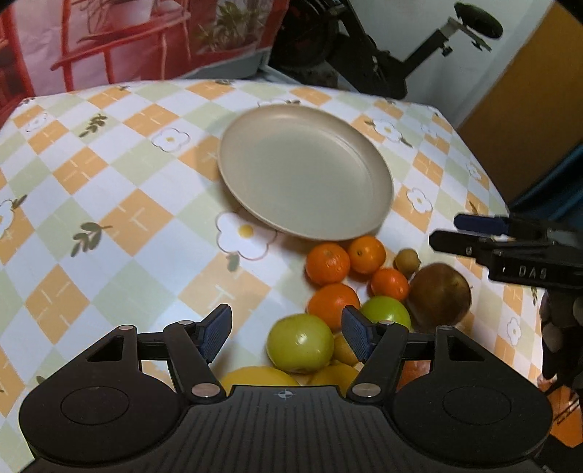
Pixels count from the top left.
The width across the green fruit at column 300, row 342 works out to 5 centimetres.
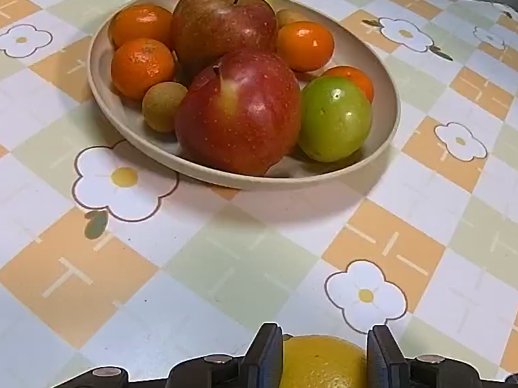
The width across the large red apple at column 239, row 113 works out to 6 centimetres.
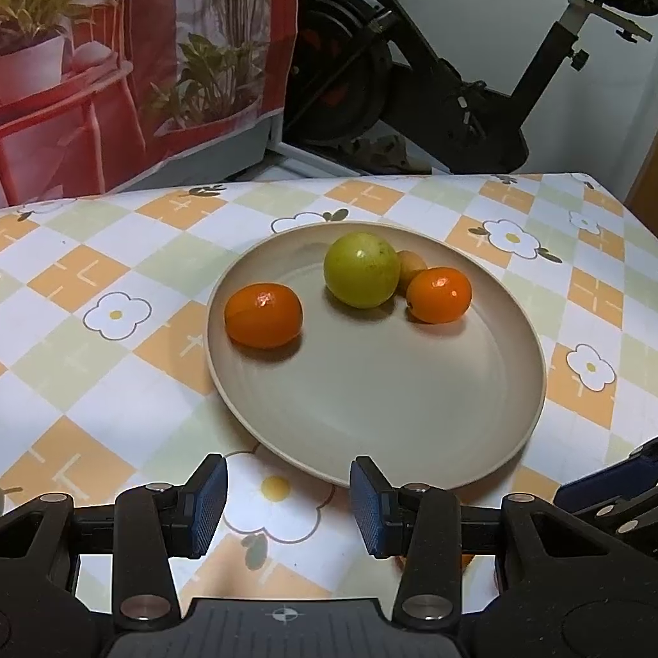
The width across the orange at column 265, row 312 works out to 4 centimetres.
